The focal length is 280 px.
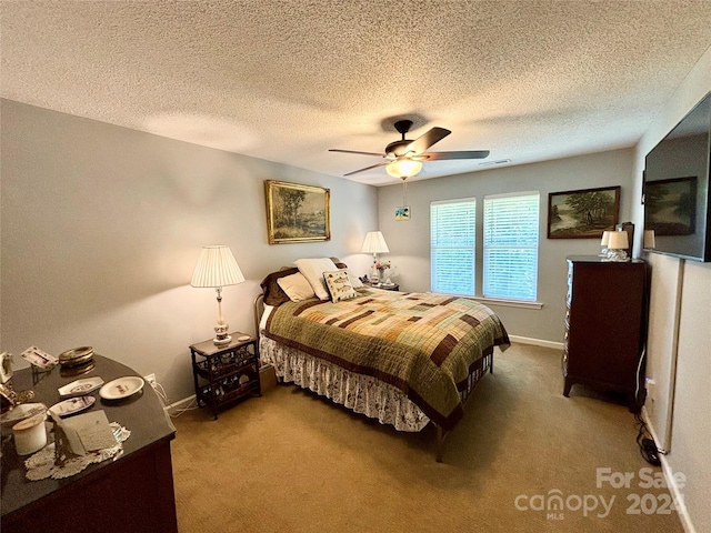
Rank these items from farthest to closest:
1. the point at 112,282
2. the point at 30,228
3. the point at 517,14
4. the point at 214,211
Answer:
the point at 214,211 > the point at 112,282 > the point at 30,228 > the point at 517,14

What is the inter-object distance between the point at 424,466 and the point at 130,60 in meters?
2.85

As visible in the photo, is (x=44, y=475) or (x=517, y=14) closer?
(x=44, y=475)

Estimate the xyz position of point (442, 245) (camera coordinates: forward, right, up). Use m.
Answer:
(4.48, 1.37, 0.32)

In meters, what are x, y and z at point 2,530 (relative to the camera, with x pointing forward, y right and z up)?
(0.67, -0.83, -0.62)

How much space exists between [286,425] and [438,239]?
337 centimetres

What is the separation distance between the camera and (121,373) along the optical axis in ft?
4.70

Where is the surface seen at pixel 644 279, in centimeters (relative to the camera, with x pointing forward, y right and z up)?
(228, 232, -10)

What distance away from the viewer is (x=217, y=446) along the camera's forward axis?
208cm

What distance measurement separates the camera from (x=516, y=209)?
380 centimetres

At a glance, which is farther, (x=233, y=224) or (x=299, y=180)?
(x=299, y=180)

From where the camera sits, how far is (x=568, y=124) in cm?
239

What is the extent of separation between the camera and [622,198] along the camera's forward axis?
3.16m

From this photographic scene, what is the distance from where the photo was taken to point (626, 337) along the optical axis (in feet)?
7.68

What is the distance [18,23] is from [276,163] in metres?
2.28

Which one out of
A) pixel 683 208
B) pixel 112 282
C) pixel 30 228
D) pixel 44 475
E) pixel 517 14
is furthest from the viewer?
pixel 112 282

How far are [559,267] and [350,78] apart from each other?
11.1ft

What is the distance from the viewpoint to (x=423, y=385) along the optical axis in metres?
1.88

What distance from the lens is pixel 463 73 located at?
1.61 m

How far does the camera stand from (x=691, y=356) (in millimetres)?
1487

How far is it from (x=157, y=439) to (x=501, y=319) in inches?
162

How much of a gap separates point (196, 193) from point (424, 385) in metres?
2.59

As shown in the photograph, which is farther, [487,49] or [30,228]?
[30,228]
